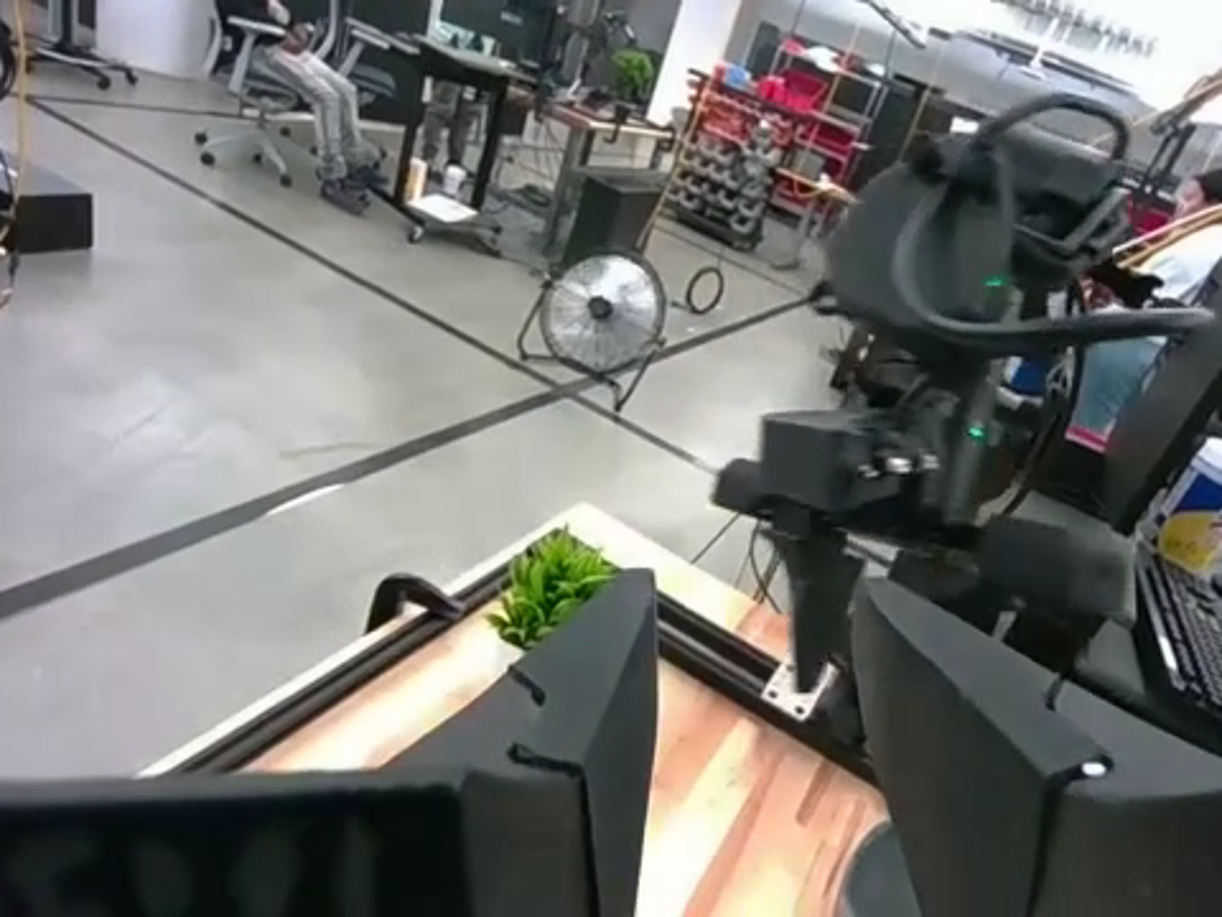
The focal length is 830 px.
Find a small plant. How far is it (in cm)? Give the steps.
Position in the image: (563, 571)
Edges: (497, 631), (587, 545)
Size in pixels = √((587 − 497)² + (631 − 545)²) = 124 px
Actual size ≈ 10.3 cm
Distance = focal length × actual size ÷ size in pixels = 830 × 10.3 ÷ 124 = 68.9 cm
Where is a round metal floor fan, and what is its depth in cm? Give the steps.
Position in the image: (602, 301)
Edges: (543, 286), (657, 348)
Size in pixels = √((657 − 543)² + (348 − 286)²) = 130 px
Actual size ≈ 53.7 cm
Distance = focal length × actual size ÷ size in pixels = 830 × 53.7 ÷ 130 = 342.9 cm
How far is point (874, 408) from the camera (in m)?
0.373
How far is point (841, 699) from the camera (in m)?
0.810
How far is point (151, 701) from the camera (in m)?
1.577
